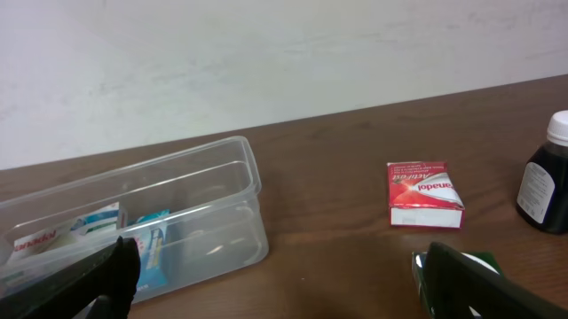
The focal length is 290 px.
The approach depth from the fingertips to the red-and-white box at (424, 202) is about 18 cm.
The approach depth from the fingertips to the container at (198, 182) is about 26 cm.
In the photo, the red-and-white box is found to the right of the gripper.
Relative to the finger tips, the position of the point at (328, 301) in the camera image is lower.
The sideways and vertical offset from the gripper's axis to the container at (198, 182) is 11 cm left and 11 cm down.
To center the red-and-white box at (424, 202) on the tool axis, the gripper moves 15 cm right and 9 cm down.
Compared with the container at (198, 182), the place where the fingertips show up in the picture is lower.
